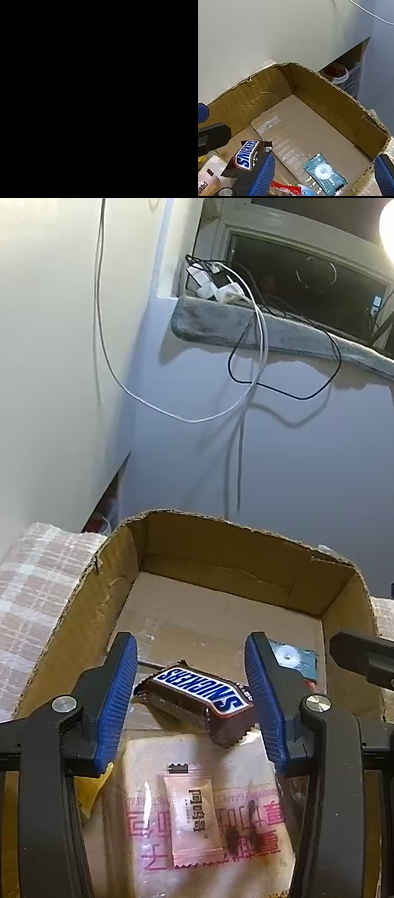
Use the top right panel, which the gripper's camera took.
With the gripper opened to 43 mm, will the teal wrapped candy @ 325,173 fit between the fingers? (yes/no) Yes.
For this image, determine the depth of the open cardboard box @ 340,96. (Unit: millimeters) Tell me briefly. 192 mm or so.
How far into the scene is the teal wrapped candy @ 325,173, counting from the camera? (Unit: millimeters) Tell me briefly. Depth: 186 mm.
